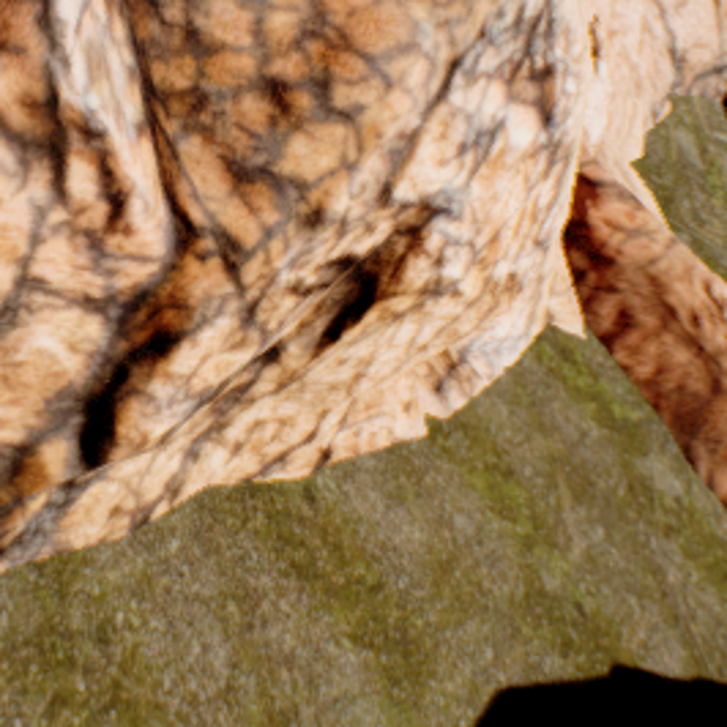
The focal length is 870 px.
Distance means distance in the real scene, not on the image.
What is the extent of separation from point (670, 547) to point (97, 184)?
1148cm

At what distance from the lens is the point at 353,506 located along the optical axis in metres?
11.4

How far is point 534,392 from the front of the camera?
47.2 feet

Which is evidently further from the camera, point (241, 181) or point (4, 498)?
point (4, 498)

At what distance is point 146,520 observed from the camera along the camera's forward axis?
947 cm

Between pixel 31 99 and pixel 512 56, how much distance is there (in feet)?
13.9

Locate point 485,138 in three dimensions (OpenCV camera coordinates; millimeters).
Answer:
(1028, -2000, 7772)

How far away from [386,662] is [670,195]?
42.8 ft

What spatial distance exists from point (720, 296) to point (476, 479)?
6.43 m

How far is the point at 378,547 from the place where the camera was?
11342 mm

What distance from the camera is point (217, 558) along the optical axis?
394 inches

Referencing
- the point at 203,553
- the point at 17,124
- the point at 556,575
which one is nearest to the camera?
the point at 17,124

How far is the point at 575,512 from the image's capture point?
13907 millimetres

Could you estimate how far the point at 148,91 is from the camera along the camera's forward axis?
613cm

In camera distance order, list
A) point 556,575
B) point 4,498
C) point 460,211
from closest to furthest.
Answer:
1. point 4,498
2. point 460,211
3. point 556,575

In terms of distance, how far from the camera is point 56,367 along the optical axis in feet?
22.1

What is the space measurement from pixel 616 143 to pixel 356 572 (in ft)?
38.2

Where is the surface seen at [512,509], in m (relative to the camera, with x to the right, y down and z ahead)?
(1.85, 1.82, 13.05)

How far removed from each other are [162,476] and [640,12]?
16.5m

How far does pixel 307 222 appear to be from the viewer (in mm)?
6882

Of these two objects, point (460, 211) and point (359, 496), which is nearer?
point (460, 211)

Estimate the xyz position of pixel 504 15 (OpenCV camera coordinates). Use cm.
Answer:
(114, -287, 714)

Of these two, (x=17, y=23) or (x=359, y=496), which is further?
(x=359, y=496)
